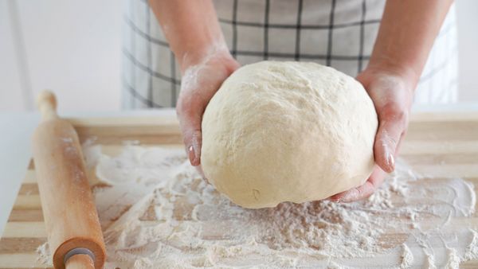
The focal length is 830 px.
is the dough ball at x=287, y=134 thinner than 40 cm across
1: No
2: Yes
2: Yes
